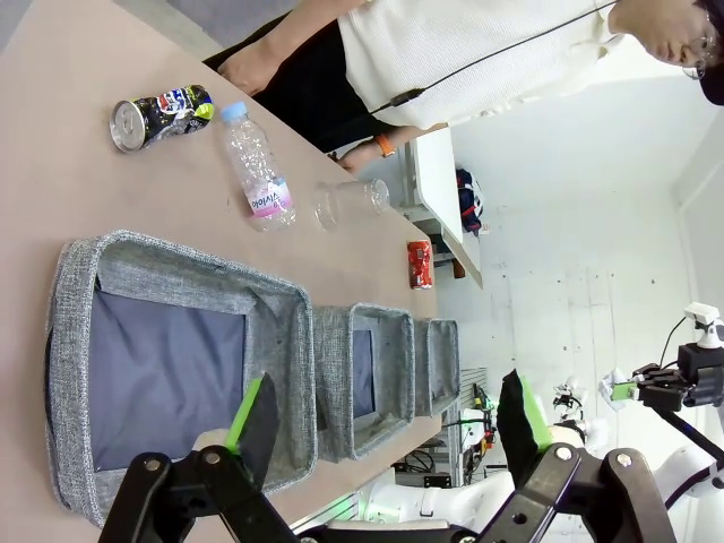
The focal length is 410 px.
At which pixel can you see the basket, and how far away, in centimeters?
(289,373), 48.2 centimeters

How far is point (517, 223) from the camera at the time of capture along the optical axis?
3.614m

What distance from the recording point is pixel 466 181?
8.528 ft

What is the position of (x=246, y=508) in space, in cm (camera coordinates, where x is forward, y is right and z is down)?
(7.8, -2.7, 5.1)

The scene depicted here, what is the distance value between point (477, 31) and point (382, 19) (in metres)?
0.160

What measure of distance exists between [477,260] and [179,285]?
10.695 feet

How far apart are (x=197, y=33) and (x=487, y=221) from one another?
3.021 metres

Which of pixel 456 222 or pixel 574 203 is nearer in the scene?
pixel 456 222

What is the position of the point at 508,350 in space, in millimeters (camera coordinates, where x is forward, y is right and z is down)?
(3507, 1261, 650)

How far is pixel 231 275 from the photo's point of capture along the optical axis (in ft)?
1.291

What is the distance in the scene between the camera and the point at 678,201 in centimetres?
280.1

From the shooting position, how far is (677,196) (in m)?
2.741

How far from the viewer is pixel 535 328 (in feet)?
11.204

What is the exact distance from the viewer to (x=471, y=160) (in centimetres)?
274.1

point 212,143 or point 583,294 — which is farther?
point 583,294

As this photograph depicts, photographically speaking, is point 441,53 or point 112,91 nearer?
point 112,91

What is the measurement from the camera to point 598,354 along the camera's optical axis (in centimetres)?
311.1

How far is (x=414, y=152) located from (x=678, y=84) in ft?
5.265
